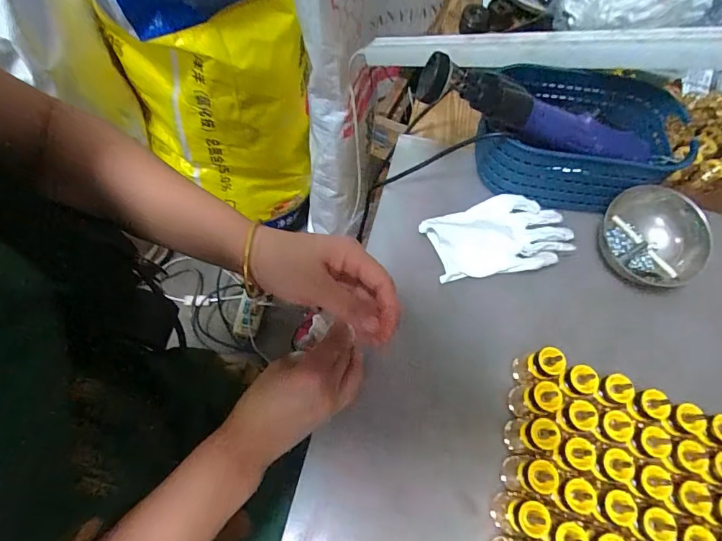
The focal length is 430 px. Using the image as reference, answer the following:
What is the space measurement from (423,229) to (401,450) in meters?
0.234

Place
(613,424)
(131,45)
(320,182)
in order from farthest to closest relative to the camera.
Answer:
(320,182) > (131,45) > (613,424)

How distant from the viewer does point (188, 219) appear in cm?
32.2

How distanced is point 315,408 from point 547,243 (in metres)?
0.320

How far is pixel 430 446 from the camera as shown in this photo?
1.329 ft

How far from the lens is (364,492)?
1.233ft

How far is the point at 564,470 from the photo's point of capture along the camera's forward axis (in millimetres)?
370

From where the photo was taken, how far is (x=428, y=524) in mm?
371

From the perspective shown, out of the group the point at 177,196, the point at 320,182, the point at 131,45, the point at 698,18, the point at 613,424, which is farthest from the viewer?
the point at 320,182

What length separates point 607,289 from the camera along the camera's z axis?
0.469m

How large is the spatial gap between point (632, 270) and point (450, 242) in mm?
200

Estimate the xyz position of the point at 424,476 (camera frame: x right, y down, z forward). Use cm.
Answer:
(5.8, 18.8, 39.2)

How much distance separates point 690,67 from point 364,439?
26.13 inches

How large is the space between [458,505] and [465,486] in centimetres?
1.7

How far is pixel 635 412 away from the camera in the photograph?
0.385m

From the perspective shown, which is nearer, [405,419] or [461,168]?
[405,419]

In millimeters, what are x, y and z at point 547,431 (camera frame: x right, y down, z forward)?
(155, 133, 357)

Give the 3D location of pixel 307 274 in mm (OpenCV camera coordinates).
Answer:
(-40, 3, 317)

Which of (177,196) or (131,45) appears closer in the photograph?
(177,196)

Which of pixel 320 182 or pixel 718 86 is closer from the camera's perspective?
pixel 718 86

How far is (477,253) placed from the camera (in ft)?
1.591

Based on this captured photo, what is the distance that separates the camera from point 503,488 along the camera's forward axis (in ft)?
1.285

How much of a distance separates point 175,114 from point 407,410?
64.6cm
